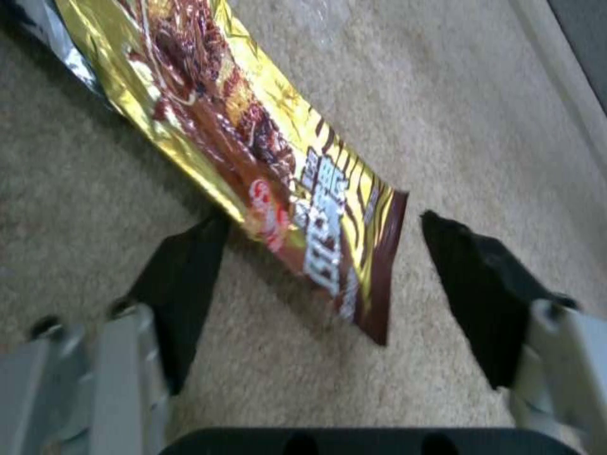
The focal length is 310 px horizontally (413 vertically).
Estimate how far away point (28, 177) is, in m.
0.100
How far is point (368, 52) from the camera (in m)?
0.211
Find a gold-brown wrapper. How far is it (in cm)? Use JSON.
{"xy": [180, 67], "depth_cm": 12.5}
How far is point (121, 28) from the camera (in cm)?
11.6
